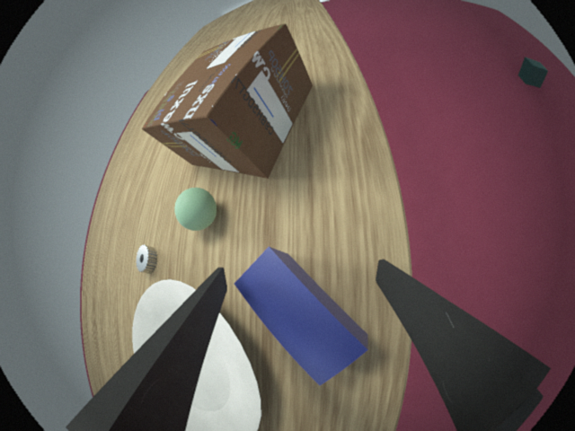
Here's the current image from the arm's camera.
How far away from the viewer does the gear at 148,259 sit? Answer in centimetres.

The depth is 19.2 cm.

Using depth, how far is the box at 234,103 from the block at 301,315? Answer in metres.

It comes to 0.136 m.

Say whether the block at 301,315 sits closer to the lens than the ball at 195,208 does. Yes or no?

Yes.

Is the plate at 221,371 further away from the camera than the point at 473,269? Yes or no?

No.

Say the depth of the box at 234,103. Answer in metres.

0.117 m.

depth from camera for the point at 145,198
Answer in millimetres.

Roughly 258 mm from the viewpoint.

